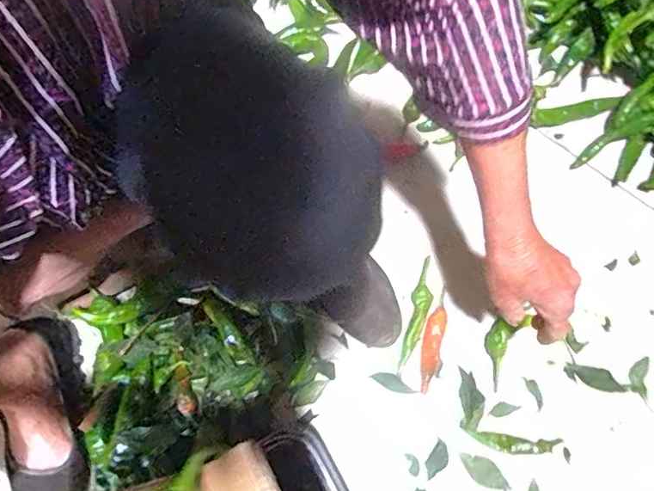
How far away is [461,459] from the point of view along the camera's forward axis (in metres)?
0.566

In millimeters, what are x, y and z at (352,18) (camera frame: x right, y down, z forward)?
(19, -164, 354)

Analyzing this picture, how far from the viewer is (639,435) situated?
0.560 m

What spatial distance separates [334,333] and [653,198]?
477 millimetres

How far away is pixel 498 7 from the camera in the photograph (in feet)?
0.990

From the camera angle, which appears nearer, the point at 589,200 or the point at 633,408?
the point at 633,408

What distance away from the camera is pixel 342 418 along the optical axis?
1.948 ft

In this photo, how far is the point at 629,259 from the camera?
2.094 ft

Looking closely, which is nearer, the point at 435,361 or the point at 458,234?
the point at 435,361

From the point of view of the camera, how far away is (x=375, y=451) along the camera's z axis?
0.580 m

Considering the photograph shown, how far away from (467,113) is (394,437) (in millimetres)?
402

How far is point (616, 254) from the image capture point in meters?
0.640

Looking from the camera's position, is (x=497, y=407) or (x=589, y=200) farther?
(x=589, y=200)

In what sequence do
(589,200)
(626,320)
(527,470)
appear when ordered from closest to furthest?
(527,470), (626,320), (589,200)

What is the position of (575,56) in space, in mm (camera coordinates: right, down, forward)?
(377, -287, 738)

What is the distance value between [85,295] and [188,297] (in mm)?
129

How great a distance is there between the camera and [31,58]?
23.7 centimetres

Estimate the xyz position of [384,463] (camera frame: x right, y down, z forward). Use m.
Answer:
(0.068, 0.254, 0.574)

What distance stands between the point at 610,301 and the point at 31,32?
0.656m

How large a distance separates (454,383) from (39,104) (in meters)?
0.518

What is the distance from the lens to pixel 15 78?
0.800 ft

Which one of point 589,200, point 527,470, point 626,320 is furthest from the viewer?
point 589,200

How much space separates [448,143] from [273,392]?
1.371 feet
